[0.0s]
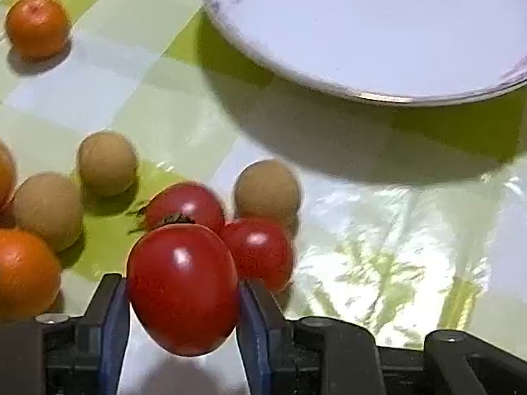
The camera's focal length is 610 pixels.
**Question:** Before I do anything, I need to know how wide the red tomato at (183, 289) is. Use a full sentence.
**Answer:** The physical width of the red tomato at (183, 289) comes out to 2.4 centimetres.

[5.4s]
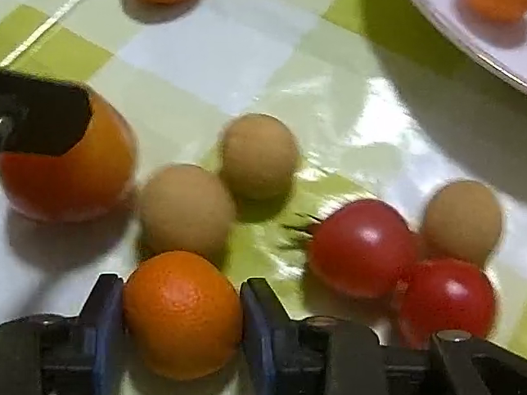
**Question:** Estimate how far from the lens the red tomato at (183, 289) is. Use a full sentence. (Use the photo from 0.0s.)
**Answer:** The red tomato at (183, 289) is at a depth of 12.9 centimetres.

